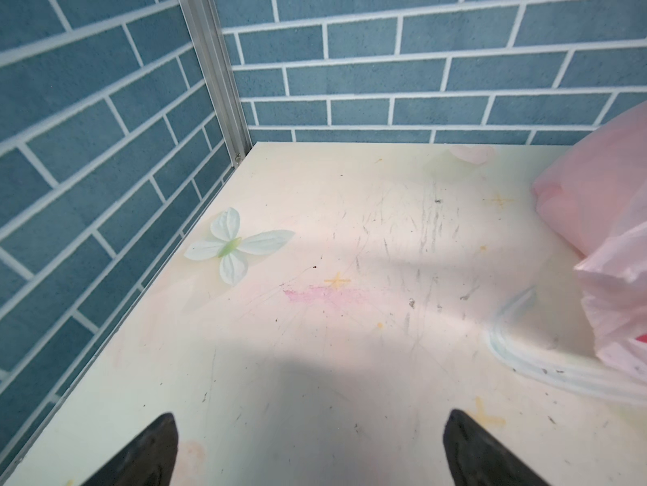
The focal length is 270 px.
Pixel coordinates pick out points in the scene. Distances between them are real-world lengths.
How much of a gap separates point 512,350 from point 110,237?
37.8 centimetres

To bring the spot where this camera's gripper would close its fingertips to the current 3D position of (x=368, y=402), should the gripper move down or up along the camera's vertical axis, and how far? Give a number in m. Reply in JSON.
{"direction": "down", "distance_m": 0.042}

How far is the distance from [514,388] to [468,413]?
36 millimetres

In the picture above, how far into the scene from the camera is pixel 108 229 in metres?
0.276

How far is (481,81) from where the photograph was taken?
0.370 meters

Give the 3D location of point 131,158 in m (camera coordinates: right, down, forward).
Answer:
(-0.214, -0.087, 0.298)

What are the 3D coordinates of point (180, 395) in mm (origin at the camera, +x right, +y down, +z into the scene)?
(-106, 105, 187)

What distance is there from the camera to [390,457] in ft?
0.510

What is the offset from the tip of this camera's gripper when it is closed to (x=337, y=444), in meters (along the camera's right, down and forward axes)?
(0.014, 0.059, 0.072)

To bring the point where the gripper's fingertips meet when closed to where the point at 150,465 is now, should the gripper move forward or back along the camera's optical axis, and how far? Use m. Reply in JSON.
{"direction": "back", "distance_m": 0.021}

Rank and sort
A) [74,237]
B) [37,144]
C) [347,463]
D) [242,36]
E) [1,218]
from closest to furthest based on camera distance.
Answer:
1. [347,463]
2. [1,218]
3. [37,144]
4. [74,237]
5. [242,36]

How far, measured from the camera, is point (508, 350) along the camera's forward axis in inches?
7.70

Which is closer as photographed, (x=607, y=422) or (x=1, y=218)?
(x=607, y=422)

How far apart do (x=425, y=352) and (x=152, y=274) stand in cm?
32.7

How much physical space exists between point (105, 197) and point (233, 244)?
13.5 cm

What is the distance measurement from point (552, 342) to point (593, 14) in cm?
32.4

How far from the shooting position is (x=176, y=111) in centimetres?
35.9

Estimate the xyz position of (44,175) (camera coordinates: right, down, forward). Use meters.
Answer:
(-0.234, -0.053, 0.221)

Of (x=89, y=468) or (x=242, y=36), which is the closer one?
(x=89, y=468)

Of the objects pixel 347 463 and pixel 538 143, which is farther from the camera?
pixel 538 143

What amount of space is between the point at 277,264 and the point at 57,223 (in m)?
0.197

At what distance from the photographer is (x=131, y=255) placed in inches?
11.99

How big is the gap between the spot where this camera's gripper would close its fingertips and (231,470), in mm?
109

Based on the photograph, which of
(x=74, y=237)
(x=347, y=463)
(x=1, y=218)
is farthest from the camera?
(x=74, y=237)

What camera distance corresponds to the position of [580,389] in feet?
0.578

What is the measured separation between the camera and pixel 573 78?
349 millimetres

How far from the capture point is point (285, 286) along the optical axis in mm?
251
